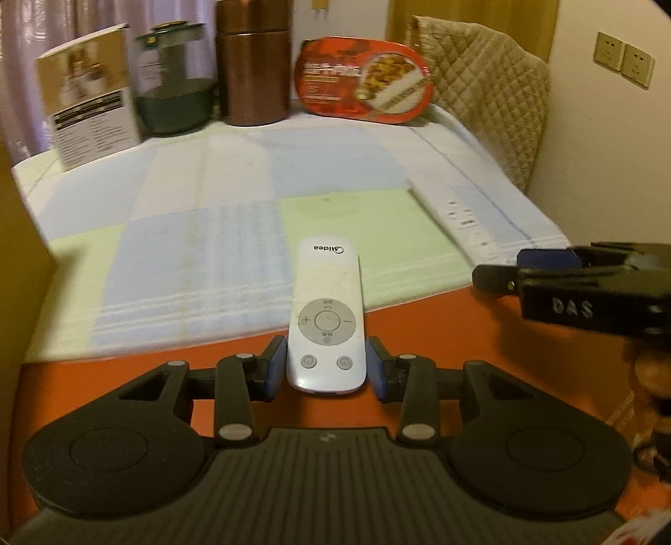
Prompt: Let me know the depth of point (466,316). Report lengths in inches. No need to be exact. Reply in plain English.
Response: About 8 inches from the camera.

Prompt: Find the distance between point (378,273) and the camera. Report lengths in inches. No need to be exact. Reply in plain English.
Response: Roughly 9 inches from the viewpoint.

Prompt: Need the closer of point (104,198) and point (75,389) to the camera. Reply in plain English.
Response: Closer: point (75,389)

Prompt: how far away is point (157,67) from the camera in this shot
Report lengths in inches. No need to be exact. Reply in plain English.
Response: 12 inches, roughly.

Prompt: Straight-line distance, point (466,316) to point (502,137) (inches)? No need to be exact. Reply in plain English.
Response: Close to 24 inches.

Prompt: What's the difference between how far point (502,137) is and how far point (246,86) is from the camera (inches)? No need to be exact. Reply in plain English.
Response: Around 9 inches, I think.

